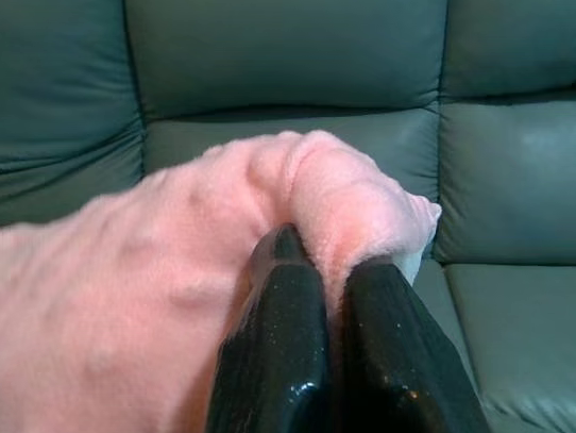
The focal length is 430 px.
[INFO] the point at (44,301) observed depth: 108mm.
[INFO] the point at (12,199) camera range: 804mm.
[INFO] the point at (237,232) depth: 110mm.
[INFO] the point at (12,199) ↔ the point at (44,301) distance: 832mm.
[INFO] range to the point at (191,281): 102mm.
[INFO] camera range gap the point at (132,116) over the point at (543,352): 266mm.
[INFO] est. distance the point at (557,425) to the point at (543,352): 96mm.
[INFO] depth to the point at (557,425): 482mm.
